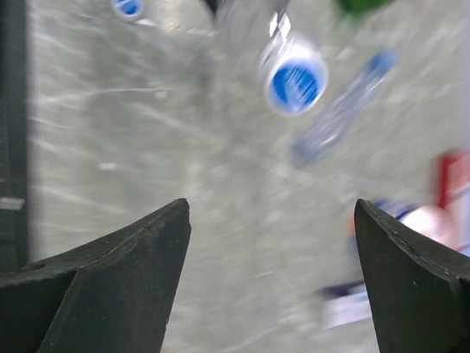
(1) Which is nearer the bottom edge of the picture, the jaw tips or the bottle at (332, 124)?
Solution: The jaw tips.
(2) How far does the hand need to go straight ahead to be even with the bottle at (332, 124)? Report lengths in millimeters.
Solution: Approx. 319 millimeters.
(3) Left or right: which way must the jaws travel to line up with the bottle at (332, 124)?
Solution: Right!
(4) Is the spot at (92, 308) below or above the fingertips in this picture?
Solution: Below.
